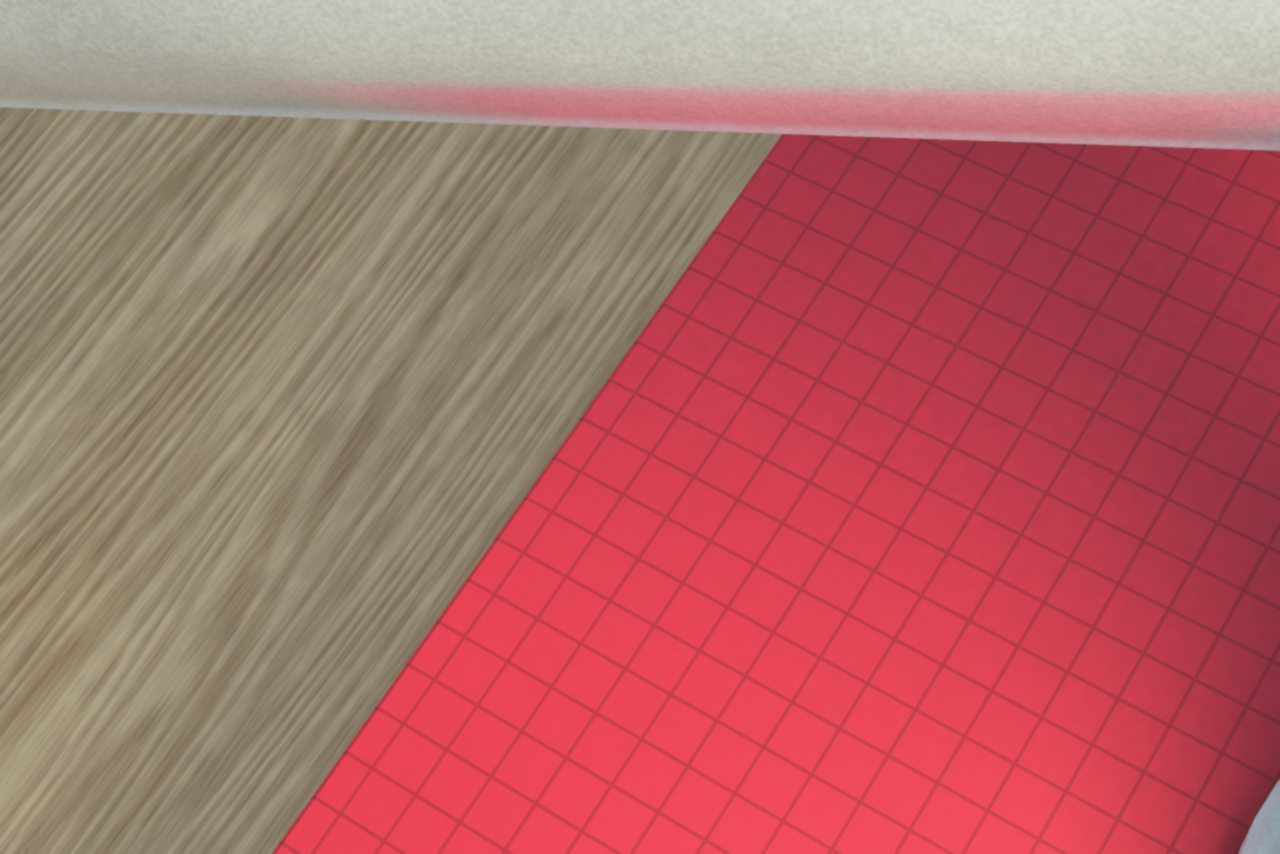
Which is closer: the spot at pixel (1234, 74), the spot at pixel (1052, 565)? the spot at pixel (1234, 74)
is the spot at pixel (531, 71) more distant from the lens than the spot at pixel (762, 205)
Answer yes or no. no
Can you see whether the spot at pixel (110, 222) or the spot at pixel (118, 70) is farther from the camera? the spot at pixel (110, 222)
